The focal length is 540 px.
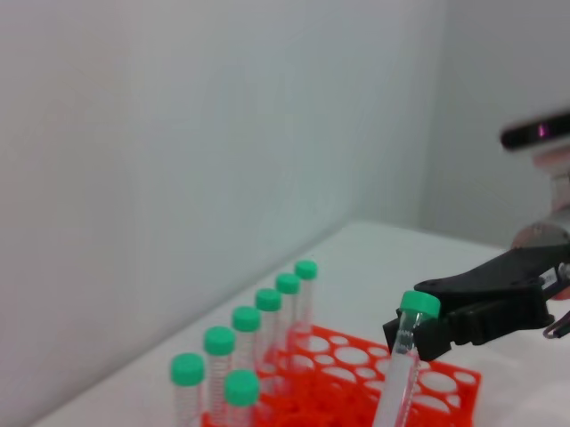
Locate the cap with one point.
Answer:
(419, 303)

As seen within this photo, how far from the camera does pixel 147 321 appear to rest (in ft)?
1.753

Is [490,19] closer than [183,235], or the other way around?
[183,235]

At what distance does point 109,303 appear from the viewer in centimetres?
48.6

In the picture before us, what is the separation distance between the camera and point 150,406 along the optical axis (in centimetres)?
46.1

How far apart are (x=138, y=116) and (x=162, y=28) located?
78 mm

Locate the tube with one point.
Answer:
(395,382)

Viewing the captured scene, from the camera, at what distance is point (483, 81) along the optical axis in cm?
103.7

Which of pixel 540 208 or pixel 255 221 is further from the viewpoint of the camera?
pixel 540 208

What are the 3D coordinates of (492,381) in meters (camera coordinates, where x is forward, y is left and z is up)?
(0.522, -0.203, -0.158)

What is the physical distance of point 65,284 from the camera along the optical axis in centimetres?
44.1

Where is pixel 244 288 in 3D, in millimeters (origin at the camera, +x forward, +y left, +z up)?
(683, 44, -92)

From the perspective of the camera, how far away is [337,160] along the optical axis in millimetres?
804

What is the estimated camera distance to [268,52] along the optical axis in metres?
0.595

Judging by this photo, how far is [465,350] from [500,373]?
0.143 ft

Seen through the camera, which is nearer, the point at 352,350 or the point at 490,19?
the point at 352,350

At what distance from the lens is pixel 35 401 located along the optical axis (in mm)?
442

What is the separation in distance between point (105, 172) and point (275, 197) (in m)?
0.280

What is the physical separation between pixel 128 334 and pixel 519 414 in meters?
0.359
